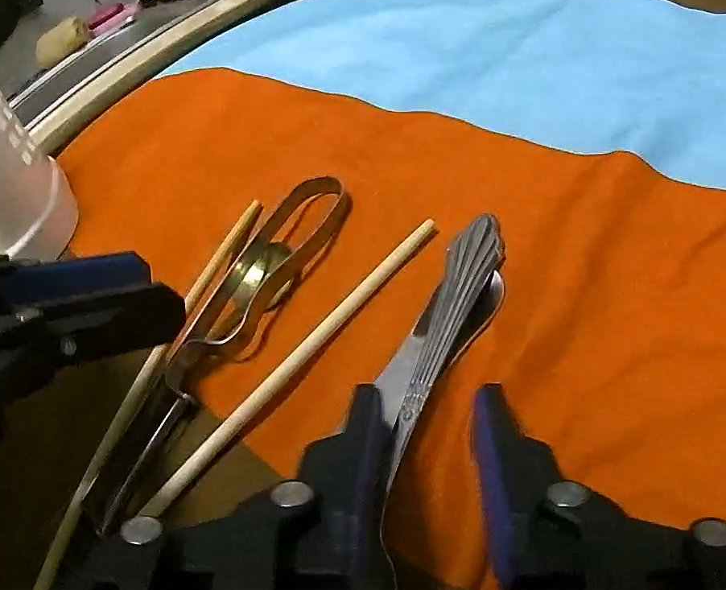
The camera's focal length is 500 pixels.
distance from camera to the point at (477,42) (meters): 0.239
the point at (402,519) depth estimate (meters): 0.113
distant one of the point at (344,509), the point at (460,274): point at (460,274)
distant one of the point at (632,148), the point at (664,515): point at (632,148)
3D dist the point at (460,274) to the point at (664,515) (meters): 0.090
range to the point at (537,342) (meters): 0.133
